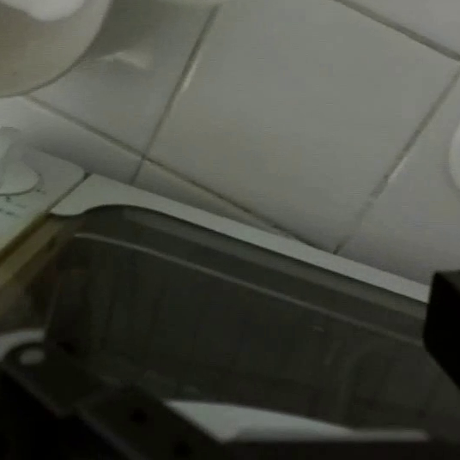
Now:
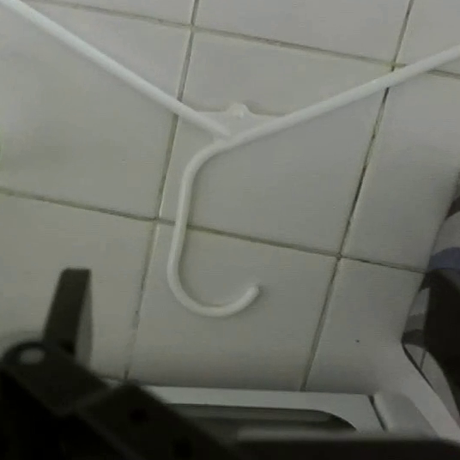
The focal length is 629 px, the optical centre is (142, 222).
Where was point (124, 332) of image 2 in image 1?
[359, 198]
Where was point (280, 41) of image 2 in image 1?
out of view
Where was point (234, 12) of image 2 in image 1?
out of view
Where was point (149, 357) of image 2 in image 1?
[378, 238]
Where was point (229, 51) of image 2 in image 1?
out of view
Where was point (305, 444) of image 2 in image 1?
on the gripper
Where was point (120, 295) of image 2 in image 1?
[375, 150]
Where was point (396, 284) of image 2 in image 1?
out of view
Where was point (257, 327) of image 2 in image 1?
out of view
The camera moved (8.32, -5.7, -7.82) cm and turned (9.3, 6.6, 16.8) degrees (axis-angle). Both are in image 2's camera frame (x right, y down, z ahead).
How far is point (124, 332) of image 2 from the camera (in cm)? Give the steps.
Match in image 1: (359, 198)
Lens distortion: small
Corrected for the turn = (359, 198) rotated by (-9.3, -6.6, -16.8) degrees = (281, 249)
Shift in x = 281 - 124 = 157 px
Pixels from centre = 281 - 142 = 139 px
Depth = (focal length * move right - pixels from centre * move ahead) / shift = (629 * 8.32 - 139 * (-7.82)) / 157 = (5233.28 - (-1086.98)) / 157 = 6320.26 / 157 = 40.3 cm
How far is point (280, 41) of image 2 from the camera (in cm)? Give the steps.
Match in image 1: out of view, so can't triangulate
Depth ≈ 34.5 cm
